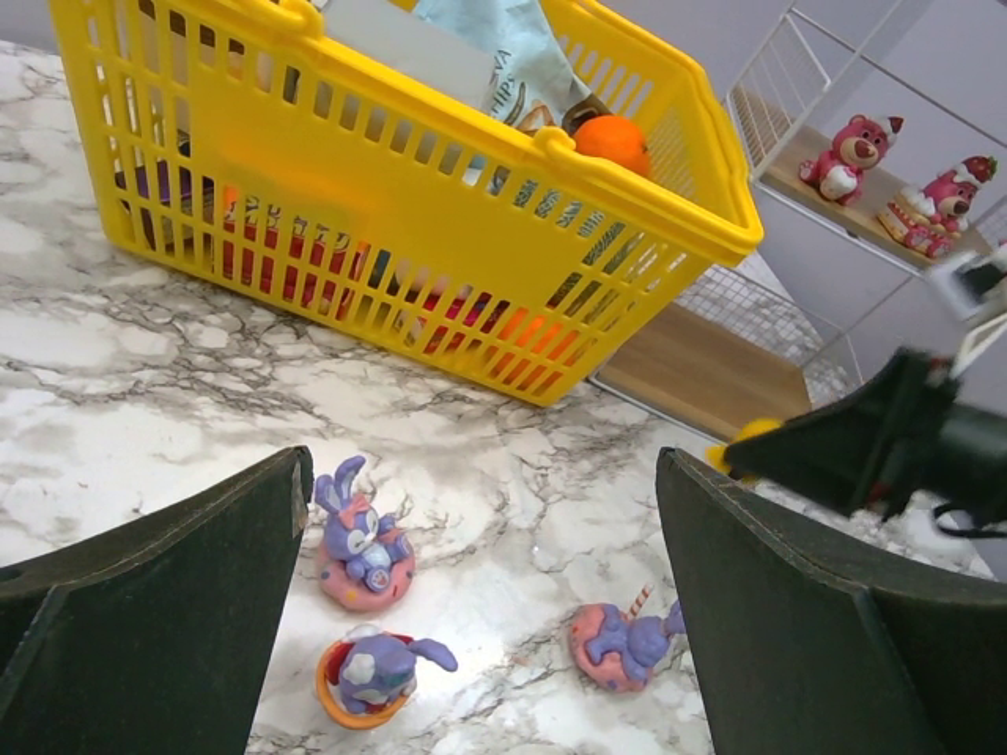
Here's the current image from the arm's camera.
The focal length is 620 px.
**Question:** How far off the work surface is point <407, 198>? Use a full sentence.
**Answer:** Point <407, 198> is 158 millimeters above the work surface.

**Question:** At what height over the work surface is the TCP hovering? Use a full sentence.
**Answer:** To bring its tips level with the work surface, the hand must descend 270 millimeters.

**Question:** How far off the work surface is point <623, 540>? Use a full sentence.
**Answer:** Relative to the work surface, the height of point <623, 540> is 0 millimeters.

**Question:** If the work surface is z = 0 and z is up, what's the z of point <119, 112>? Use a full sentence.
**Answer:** Measured up from the work surface, point <119, 112> is at 130 millimeters.

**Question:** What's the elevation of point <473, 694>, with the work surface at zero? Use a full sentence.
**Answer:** Relative to the work surface, the height of point <473, 694> is 0 millimeters.

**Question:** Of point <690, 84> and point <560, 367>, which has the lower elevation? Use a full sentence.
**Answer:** Of point <690, 84> and point <560, 367>, point <560, 367> is lower.

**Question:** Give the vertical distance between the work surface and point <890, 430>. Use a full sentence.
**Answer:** Measured up from the work surface, point <890, 430> is at 225 millimeters.

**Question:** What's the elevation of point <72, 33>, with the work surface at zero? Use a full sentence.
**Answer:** Measured up from the work surface, point <72, 33> is at 170 millimeters.

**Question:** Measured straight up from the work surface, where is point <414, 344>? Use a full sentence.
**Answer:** Relative to the work surface, the height of point <414, 344> is 24 millimeters.

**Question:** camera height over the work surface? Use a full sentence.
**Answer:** The lens's height over the work surface is 388 millimeters.

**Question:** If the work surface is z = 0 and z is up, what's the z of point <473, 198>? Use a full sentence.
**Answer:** Relative to the work surface, the height of point <473, 198> is 179 millimeters.

